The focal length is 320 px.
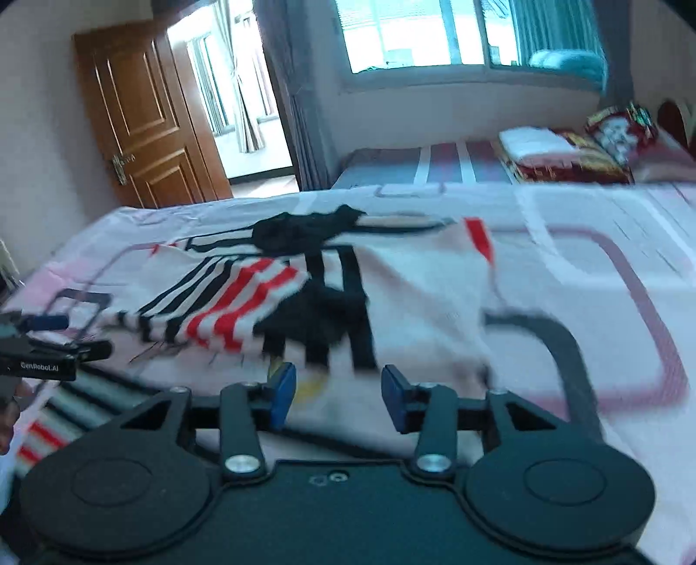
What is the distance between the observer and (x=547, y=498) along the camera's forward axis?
0.143ft

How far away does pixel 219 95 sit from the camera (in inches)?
122.26

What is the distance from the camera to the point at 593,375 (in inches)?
6.96

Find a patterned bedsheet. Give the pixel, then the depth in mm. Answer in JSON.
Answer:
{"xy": [609, 278], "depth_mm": 238}

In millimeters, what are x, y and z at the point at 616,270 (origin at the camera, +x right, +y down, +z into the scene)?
(280, -27, 245)

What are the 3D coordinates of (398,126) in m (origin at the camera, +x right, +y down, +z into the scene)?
(0.325, -1.011, 1.711)

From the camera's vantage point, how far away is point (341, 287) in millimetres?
297

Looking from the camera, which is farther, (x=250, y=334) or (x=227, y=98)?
(x=227, y=98)

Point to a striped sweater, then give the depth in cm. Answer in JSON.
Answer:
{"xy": [330, 291], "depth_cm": 29.3}

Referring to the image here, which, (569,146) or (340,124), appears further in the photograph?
(340,124)

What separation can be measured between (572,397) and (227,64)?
3999 mm

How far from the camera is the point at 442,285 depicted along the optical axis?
28.0 centimetres

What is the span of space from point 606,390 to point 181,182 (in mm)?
2381

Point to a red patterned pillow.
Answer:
[617,130]

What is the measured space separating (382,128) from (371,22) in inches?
28.24

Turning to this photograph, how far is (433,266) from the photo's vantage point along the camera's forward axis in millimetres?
303

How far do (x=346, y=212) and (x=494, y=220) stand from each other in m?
0.197

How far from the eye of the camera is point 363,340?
0.811 ft

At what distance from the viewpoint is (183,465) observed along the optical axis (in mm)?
54

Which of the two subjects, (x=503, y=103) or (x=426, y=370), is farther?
(x=503, y=103)

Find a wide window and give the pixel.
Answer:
(470, 34)
